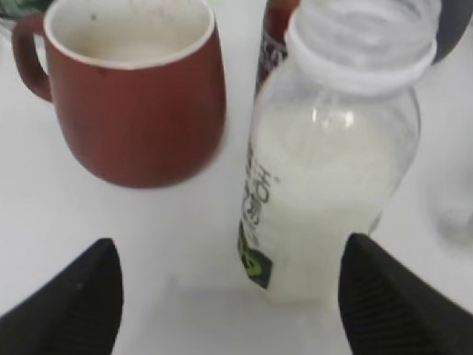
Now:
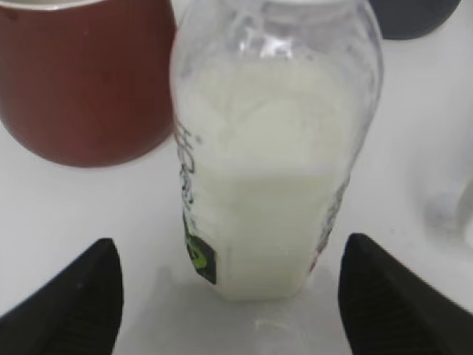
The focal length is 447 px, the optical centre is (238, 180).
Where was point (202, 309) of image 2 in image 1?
[255, 312]
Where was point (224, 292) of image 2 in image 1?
[272, 295]
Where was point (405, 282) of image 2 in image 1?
on the gripper
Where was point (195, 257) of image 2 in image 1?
[250, 266]
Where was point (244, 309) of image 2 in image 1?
[290, 311]
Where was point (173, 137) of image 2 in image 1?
[216, 161]
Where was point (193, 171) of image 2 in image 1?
[266, 201]
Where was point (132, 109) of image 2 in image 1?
[189, 141]
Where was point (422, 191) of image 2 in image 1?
[434, 207]
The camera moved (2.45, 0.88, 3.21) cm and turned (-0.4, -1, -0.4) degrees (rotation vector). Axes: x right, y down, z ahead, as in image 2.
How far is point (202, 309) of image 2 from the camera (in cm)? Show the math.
In image 1: (255, 312)
Lens distortion: small
With the camera's turn undone = (255, 312) rotated by (0.4, 1, 0.4) degrees = (262, 309)
Disparity in x = 262 - 202 = 60 px
Pixels from centre = 262 - 238 = 24 px
Depth = (focal length * move right - pixels from centre * move ahead) / disparity = (447 * 2.45 - 24 * 3.21) / 60 = (1095.15 - 77.04) / 60 = 1018.11 / 60 = 17.0 cm
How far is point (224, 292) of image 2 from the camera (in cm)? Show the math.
In image 1: (272, 295)
Lens distortion: small
With the camera's turn undone = (272, 295) rotated by (0.4, 1, 0.4) degrees = (279, 292)
Disparity in x = 279 - 224 = 55 px
Pixels from centre = 279 - 238 = 41 px
Depth = (focal length * move right - pixels from centre * move ahead) / disparity = (447 * 2.45 - 41 * 3.21) / 55 = (1095.15 - 131.61) / 55 = 963.54 / 55 = 17.5 cm
